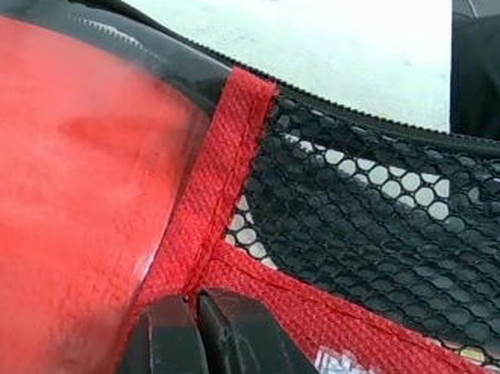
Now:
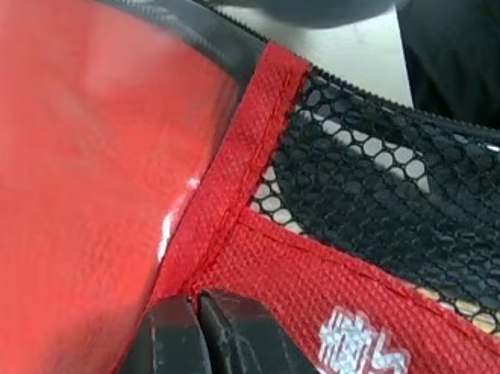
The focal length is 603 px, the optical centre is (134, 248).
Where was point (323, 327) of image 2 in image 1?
hidden
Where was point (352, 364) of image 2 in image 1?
out of view
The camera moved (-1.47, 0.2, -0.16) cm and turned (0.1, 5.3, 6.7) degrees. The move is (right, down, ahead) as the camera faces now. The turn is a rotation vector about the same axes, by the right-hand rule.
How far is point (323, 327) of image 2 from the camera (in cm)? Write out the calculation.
Match in image 1: hidden, so can't triangulate
Estimated depth ~ 11.0 cm
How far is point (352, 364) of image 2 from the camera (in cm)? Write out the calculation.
Match in image 1: out of view, so can't triangulate
Estimated depth ~ 10.5 cm
